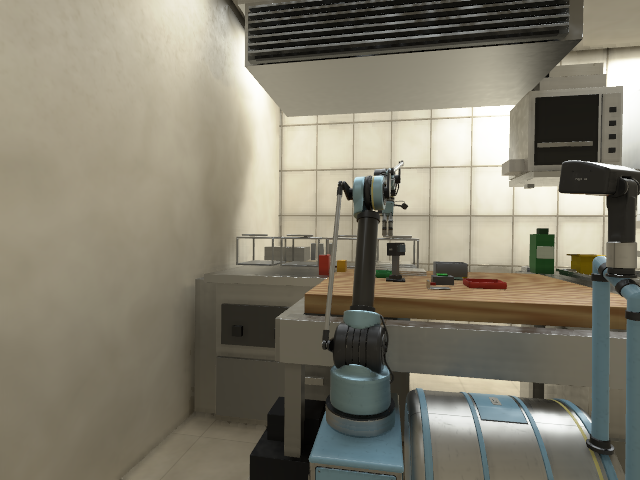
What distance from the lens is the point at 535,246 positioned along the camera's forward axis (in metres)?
2.350

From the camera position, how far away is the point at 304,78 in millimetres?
2467

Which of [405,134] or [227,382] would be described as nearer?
[227,382]

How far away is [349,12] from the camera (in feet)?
6.743

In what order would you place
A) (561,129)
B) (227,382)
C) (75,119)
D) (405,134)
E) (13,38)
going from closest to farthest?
1. (13,38)
2. (75,119)
3. (227,382)
4. (561,129)
5. (405,134)

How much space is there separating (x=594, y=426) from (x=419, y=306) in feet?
1.799

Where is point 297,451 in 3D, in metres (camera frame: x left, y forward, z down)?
(0.079, 1.248, 0.740)

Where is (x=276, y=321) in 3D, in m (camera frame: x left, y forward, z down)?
(0.151, 1.235, 0.282)

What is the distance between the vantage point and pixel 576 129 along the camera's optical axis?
2.430 metres

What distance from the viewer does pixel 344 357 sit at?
98.0 cm

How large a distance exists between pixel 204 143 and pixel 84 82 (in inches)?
37.57

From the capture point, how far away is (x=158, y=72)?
188.3 centimetres

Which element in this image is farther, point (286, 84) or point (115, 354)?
point (286, 84)

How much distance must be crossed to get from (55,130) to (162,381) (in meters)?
1.346

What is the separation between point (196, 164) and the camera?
2269 millimetres

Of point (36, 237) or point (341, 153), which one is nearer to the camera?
point (36, 237)

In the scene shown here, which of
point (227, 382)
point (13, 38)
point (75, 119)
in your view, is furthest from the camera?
point (227, 382)

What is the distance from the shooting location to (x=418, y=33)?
201.8cm

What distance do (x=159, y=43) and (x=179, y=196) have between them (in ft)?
2.661

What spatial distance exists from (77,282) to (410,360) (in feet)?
4.241

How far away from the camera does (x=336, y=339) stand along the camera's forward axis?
99.4 cm

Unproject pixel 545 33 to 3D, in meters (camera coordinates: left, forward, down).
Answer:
(-1.201, 1.900, -1.100)

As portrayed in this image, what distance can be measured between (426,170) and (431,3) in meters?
1.893
